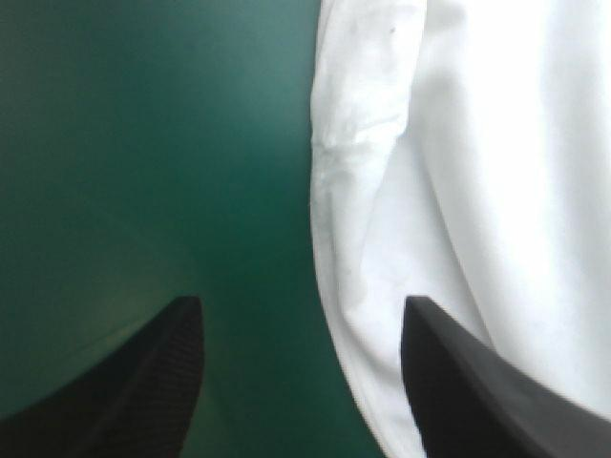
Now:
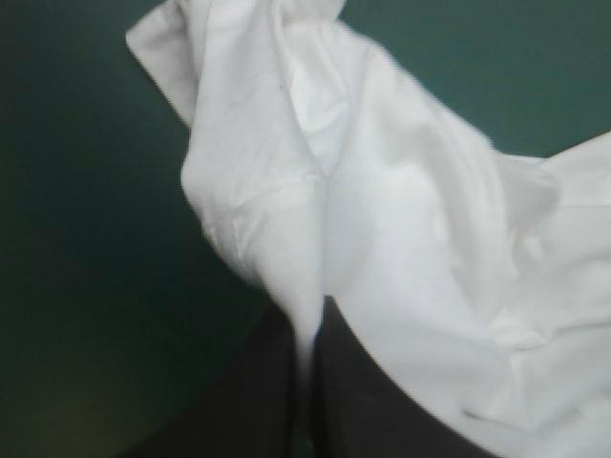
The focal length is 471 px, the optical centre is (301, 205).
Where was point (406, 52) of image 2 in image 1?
out of view
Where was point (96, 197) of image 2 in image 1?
[186, 153]
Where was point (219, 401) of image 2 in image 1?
on the gripper
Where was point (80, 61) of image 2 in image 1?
out of view
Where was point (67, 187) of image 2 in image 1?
[149, 137]
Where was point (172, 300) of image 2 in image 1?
[273, 294]
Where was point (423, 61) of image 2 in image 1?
out of view
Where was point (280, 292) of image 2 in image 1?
moved
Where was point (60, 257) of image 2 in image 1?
[138, 227]
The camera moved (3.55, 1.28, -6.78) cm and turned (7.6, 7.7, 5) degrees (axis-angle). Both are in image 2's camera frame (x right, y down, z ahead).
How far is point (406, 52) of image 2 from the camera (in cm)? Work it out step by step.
Match in image 1: out of view, so can't triangulate
Estimated depth ~ 25.7 cm
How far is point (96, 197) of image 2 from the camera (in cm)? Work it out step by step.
Match in image 1: (186, 153)
Lens distortion: small
Without the rotation = (186, 153) rotated by (-7.6, -7.7, -5) degrees = (115, 228)
Parallax in y = 228 - 197 = 31 px
Pixels from centre = 228 - 205 = 23 px
Depth = (focal length * move down - pixels from centre * move ahead) / parallax = (471 * 1.28 - 23 * (-6.78)) / 31 = (602.88 - (-155.94)) / 31 = 758.82 / 31 = 24.5 cm
